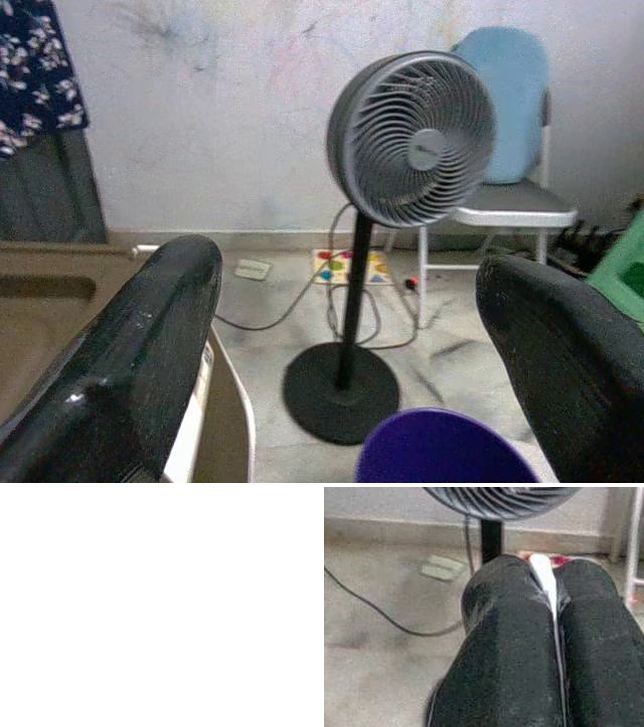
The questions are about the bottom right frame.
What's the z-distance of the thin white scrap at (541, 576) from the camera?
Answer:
The thin white scrap at (541, 576) sits about 91 mm away.
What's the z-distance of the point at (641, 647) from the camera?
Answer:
The point at (641, 647) sits about 69 mm away.
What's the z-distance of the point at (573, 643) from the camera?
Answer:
The point at (573, 643) sits about 72 mm away.
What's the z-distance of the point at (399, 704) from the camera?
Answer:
The point at (399, 704) sits about 1037 mm away.
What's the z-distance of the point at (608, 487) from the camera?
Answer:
The point at (608, 487) sits about 1292 mm away.
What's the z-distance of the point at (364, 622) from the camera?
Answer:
The point at (364, 622) sits about 1217 mm away.
